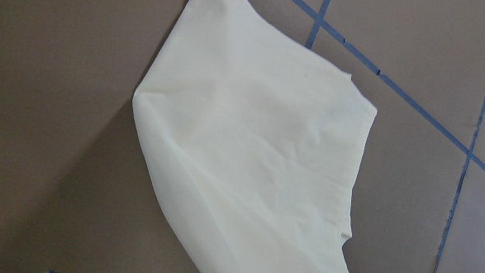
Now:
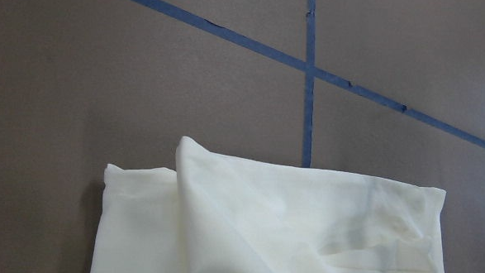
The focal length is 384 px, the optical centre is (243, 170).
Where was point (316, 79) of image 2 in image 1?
[321, 27]
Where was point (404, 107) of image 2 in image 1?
[378, 71]
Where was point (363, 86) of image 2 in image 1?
[354, 45]
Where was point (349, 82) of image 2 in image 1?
[344, 38]
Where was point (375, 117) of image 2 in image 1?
[354, 69]
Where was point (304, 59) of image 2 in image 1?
[317, 12]
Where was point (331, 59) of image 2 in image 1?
[337, 19]
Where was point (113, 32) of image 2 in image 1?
out of view
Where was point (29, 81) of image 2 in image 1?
out of view
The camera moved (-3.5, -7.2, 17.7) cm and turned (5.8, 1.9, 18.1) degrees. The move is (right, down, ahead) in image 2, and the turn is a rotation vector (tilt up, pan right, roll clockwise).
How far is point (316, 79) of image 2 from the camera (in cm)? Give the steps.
In image 1: (321, 27)
Lens distortion: small
Corrected for the turn = (321, 27) rotated by (-5.8, -1.9, -18.1) degrees = (265, 55)
Shift in x = 265 - 316 = -51 px
Pixels from centre = 265 - 243 = 22 px
Depth = (focal length · move right - pixels from centre · move ahead) / shift = (384 · (-3.5) - 22 · 17.7) / (-51) = (-1344 - 389.4) / (-51) = -1733.4 / (-51) = 34.0 cm
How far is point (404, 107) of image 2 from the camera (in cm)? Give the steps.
In image 1: (378, 71)
Lens distortion: small
Corrected for the turn = (378, 71) rotated by (-5.8, -1.9, -18.1) degrees = (331, 78)
Shift in x = 331 - 404 = -73 px
Pixels from centre = 331 - 243 = 88 px
Depth = (focal length · move right - pixels from centre · move ahead) / shift = (384 · (-3.5) - 88 · 17.7) / (-73) = (-1344 - 1557.6) / (-73) = -2901.6 / (-73) = 39.7 cm
